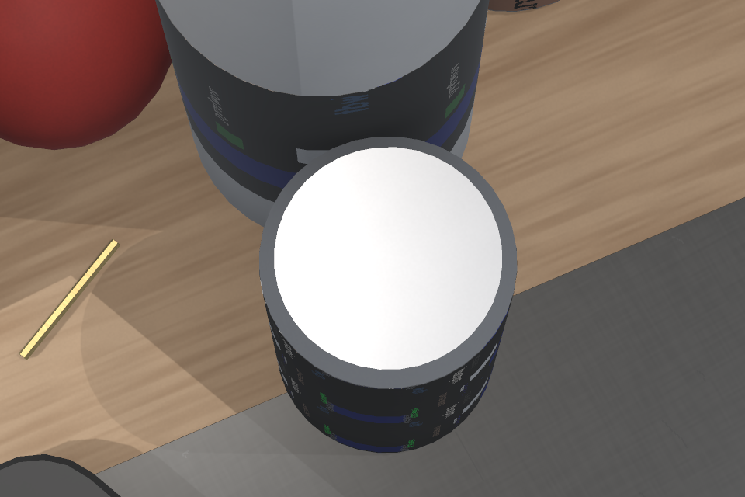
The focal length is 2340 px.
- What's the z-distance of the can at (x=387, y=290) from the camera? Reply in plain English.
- Roughly 0.593 meters from the viewpoint.
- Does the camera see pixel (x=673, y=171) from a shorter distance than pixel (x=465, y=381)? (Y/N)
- N.
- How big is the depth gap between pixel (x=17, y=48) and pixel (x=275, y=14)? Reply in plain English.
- I'd say 0.154 meters.
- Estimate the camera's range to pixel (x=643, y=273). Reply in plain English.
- About 0.719 meters.
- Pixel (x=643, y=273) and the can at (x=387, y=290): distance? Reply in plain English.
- 0.150 meters or so.
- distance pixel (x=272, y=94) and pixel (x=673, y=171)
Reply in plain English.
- Best guess: 0.194 meters.
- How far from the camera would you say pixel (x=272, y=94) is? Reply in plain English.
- Pixel (x=272, y=94) sits about 0.573 meters away.
